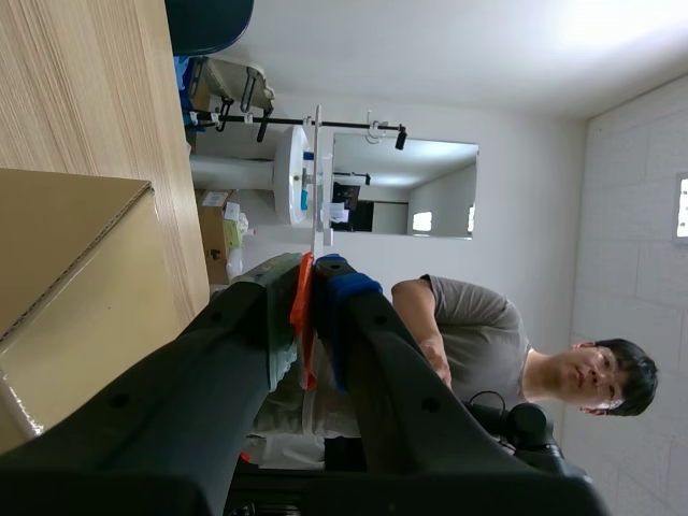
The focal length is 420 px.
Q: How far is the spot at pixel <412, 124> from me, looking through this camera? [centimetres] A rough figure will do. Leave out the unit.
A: 246
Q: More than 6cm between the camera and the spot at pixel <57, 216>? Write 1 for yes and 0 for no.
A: 1
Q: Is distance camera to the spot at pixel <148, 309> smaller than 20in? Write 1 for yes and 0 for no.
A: 1
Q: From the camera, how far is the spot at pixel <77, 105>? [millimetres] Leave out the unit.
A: 296
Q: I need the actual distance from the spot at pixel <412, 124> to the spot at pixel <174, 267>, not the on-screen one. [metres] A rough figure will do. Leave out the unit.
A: 2.19
